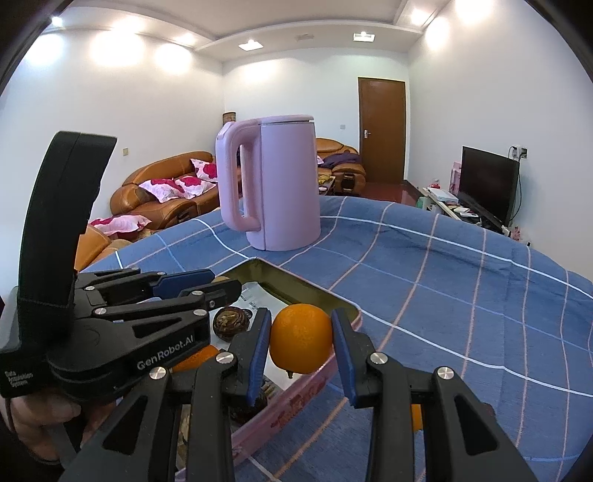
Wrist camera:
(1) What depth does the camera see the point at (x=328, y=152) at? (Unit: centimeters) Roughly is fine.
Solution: 345 cm from the camera.
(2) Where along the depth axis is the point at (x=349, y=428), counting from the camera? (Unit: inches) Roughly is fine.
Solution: Estimated at 5 in.
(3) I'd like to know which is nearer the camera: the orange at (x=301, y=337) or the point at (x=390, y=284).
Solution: The orange at (x=301, y=337), it seems.
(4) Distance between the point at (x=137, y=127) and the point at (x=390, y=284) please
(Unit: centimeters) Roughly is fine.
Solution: Straight line: 317 cm.
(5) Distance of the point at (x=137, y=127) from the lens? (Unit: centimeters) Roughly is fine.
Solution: Roughly 197 cm.
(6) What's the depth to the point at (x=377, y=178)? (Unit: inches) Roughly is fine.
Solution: Maybe 157 in.
